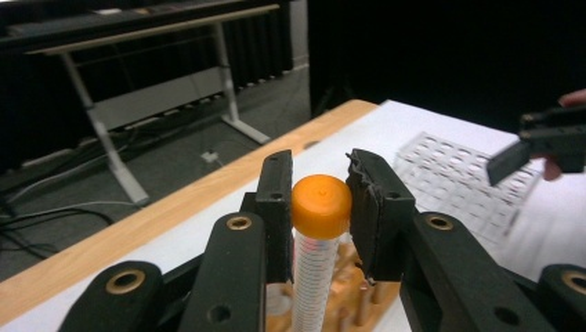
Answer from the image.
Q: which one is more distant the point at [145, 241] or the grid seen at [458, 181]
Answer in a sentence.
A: Of the point at [145, 241] and the grid seen at [458, 181], the more distant from the viewpoint is the point at [145, 241].
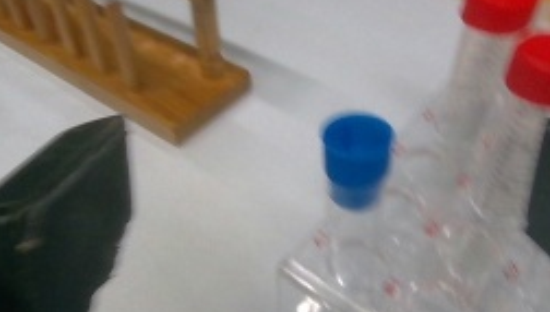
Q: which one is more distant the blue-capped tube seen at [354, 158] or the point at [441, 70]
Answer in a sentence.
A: Of the blue-capped tube seen at [354, 158] and the point at [441, 70], the more distant from the viewpoint is the point at [441, 70].
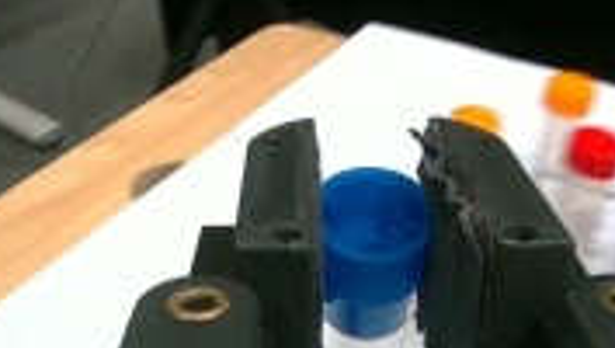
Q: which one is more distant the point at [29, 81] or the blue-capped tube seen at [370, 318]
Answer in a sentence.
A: Of the point at [29, 81] and the blue-capped tube seen at [370, 318], the more distant from the viewpoint is the point at [29, 81].
